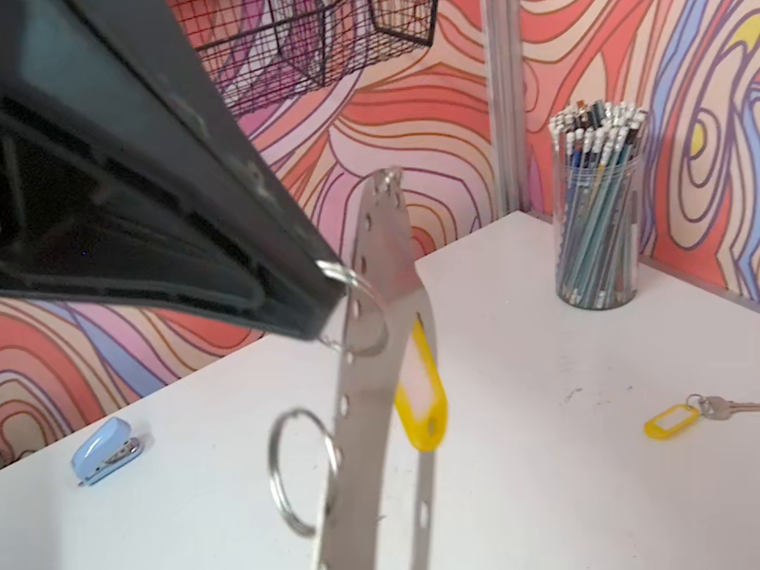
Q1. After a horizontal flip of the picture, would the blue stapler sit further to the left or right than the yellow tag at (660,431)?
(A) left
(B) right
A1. B

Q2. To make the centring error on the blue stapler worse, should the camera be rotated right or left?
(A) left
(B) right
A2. B

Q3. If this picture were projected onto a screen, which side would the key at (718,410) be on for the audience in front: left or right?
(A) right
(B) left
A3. A

